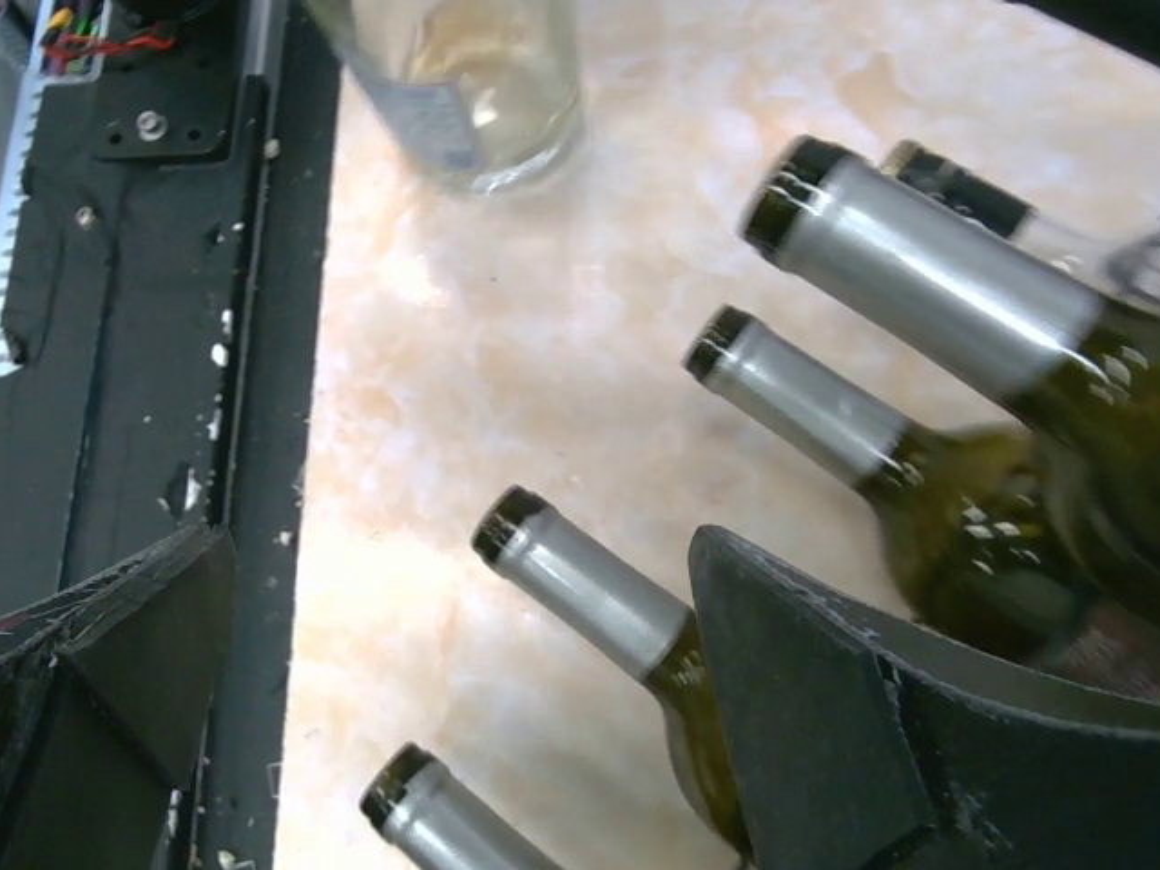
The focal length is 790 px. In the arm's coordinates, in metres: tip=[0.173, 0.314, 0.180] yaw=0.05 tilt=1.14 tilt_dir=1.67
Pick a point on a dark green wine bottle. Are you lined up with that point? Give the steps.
Dark green wine bottle: at (1117, 379)
Spot straight below the gripper: (507, 603)
Gap right in the image ≈ 0.129 m
Gap up in the image ≈ 0.032 m
Image right, in the arm's axes = (cos(yaw), sin(yaw)) = (cos(0.05), sin(0.05)) = (0.999, 0.050)
Image up, in the arm's axes = (-sin(yaw), cos(yaw)) = (-0.050, 0.999)
Move = gap right · image right + gap up · image up = 0.129 · (0.999, 0.050) + 0.032 · (-0.050, 0.999) = (0.127, 0.038) m
New position = tip + move = (0.173, 0.314) + (0.127, 0.038) = (0.300, 0.352) m
Distance to move = √(0.127² + 0.038²) = 0.133 m
Lined up (within 0.02 m)? 0.133 ≥ 0.02, so no
